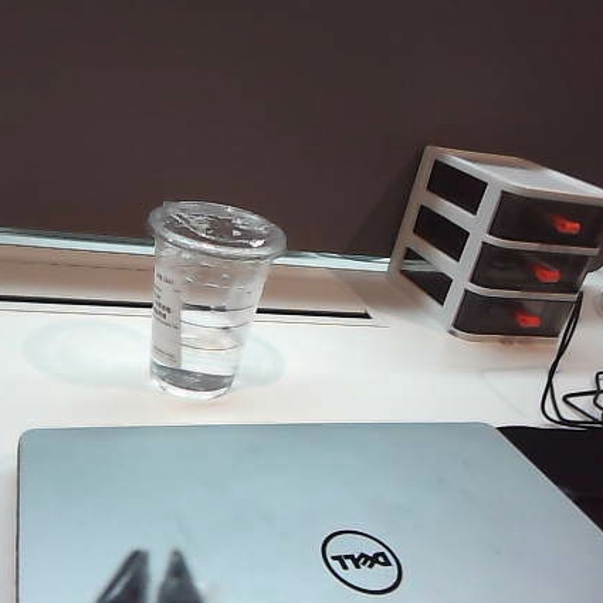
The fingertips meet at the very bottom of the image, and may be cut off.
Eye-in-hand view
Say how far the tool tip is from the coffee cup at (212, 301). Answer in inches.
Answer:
13.0 inches.
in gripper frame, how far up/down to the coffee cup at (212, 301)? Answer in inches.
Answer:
4.5 inches down.
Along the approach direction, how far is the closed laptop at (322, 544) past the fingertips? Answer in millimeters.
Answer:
163 millimeters.
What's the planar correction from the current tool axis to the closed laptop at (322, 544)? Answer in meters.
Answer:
0.059 meters to the right and 0.175 meters down.
